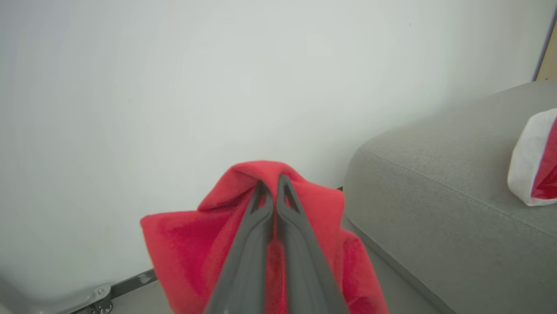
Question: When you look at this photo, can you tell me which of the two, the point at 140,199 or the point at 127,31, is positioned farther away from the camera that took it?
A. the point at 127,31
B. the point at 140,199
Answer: B.

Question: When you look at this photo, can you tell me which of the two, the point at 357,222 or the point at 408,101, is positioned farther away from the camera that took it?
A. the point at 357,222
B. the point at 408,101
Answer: B.

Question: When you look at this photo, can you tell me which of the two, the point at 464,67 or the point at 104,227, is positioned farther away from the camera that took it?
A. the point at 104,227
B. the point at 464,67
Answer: B.

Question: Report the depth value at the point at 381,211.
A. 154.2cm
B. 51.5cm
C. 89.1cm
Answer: B.

